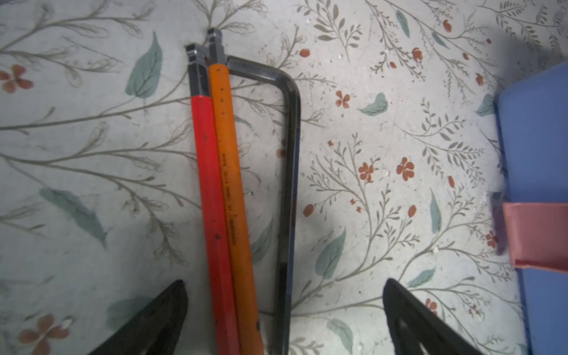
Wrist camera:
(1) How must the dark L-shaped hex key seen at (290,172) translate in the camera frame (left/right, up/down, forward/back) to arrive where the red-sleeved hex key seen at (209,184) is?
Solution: 4 cm left, 1 cm down and 2 cm back
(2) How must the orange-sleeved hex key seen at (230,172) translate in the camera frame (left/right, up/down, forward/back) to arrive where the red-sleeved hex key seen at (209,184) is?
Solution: 1 cm left, 1 cm down and 0 cm back
